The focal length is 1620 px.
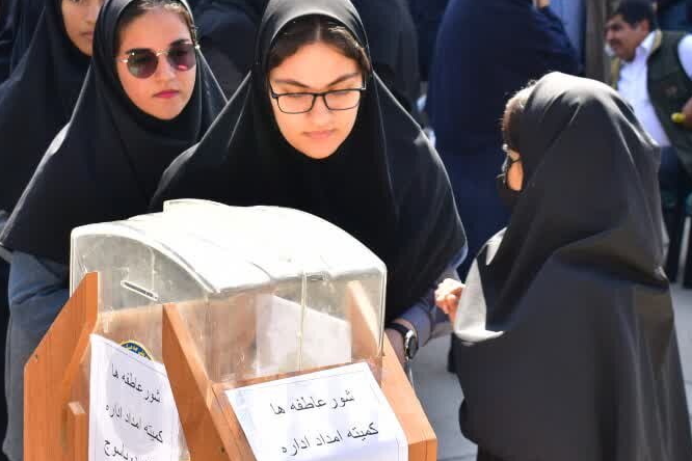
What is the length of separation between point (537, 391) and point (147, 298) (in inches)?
28.8

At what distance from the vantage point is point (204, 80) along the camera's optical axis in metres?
3.40

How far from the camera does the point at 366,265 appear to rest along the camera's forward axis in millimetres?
2111

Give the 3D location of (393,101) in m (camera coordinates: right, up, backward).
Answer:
(0.09, 0.24, -3.01)

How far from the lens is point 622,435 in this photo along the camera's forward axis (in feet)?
8.36

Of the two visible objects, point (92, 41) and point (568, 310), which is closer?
point (568, 310)

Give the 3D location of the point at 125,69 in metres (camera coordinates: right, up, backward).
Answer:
(-0.42, 0.31, -3.05)

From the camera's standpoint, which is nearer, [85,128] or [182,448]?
[182,448]

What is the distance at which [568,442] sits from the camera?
100 inches

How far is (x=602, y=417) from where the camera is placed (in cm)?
257

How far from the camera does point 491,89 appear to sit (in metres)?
6.29

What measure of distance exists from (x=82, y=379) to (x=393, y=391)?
17.2 inches

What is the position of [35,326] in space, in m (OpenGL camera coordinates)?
(-0.59, -0.18, -3.05)

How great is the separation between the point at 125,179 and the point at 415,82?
346 cm

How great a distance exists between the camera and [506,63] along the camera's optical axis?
629 cm

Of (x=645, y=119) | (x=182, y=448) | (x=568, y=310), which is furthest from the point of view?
(x=645, y=119)

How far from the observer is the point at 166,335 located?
200 cm

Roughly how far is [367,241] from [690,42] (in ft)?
17.3

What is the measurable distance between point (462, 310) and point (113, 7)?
3.03 ft

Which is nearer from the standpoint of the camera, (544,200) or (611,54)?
(544,200)

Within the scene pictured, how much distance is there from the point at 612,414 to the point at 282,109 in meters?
0.73

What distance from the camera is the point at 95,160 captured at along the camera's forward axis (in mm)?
3046

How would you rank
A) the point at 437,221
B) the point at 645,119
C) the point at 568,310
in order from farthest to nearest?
the point at 645,119 → the point at 437,221 → the point at 568,310
